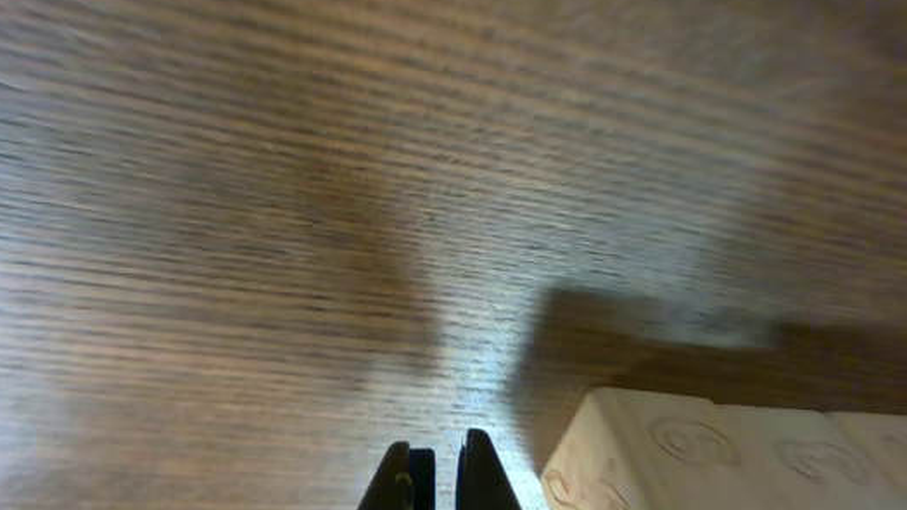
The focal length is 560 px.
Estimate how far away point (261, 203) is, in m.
0.082
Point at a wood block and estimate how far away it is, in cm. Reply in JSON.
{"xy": [643, 467], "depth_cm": 9.5}
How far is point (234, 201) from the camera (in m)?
0.081
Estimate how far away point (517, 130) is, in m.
0.082
